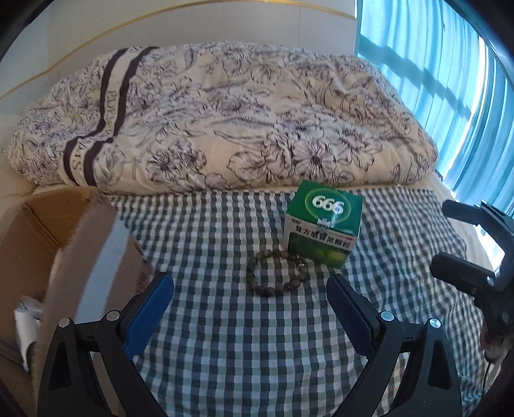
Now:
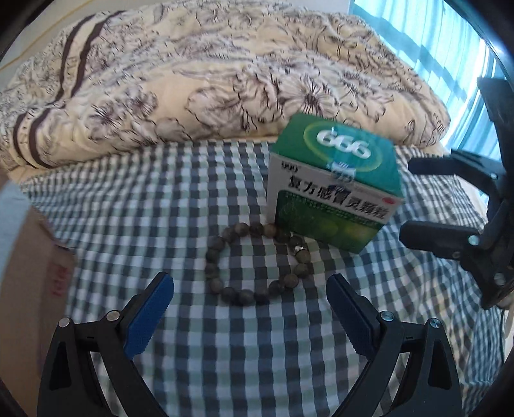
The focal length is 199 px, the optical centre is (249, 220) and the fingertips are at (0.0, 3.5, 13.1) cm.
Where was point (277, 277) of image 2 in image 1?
[288, 281]
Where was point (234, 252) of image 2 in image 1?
[263, 266]
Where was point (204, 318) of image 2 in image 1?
[245, 303]
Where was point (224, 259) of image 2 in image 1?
[257, 270]
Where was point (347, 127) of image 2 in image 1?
[333, 190]
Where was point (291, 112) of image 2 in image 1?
[301, 170]
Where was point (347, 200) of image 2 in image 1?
[326, 238]
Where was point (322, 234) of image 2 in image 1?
[316, 256]
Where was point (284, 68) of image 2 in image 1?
[297, 132]
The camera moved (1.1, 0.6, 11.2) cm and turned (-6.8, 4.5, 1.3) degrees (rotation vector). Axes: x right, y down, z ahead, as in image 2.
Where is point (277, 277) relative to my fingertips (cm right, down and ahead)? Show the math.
In image 1: (288, 281)
Lens distortion: too large to triangulate
Estimated depth ≈ 14.6 cm
Right of the camera ≈ 2.1 cm
Down from the camera ≈ 4.4 cm
Offset = (right, down, depth) − fingertips = (2.1, 4.4, 14.6) − (0.0, 3.5, 13.1) = (2.1, 0.9, 1.5) cm
Between the fingers? maybe
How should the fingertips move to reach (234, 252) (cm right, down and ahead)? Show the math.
In image 1: (263, 266)
Lens distortion: small
Corrected for the turn = (263, 266) rotated by (6.8, -4.5, -1.3) degrees = (248, 241)
Parallax in x = 248 − 234 = 14 px
Pixels from centre = 248 − 249 = -1 px
Depth = (focal length × move right − pixels from centre × move ahead) / parallax = (199 × 1.1 − (-1) × 11.2) / 14 = (218.9 − (-11.2)) / 14 = 230.1 / 14 = 16.4 cm
Right of the camera = (x − centre x) × depth / focal length = (234 − 249) × 16.4 / 199 = -1.2 cm
Down from the camera = (y − centre y) × depth / focal length = (252 − 220) × 16.4 / 199 = 2.6 cm
Offset = (right, down, depth) − fingertips = (-1.2, 2.6, 16.4) − (0.0, 3.5, 13.1) = (-1.2, -0.9, 3.3) cm
Between the fingers? no
